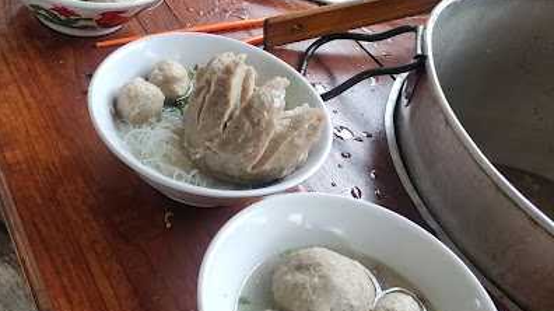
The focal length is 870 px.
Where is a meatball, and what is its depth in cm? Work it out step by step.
Position in the image: (323, 290)
Edge pixels: (273, 276), (372, 304)
Apparent size = √((372 − 273)² + (304 − 276)²) = 103 px
Physical size ≈ 5.4 cm
Distance from the camera = focal length × physical size ÷ apparent size = 870 × 5.4 ÷ 103 = 45.6 cm
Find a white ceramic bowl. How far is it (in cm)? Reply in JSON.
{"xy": [425, 280], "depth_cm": 48.1}
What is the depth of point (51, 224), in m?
0.513
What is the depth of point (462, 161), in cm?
53.2
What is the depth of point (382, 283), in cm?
48.4
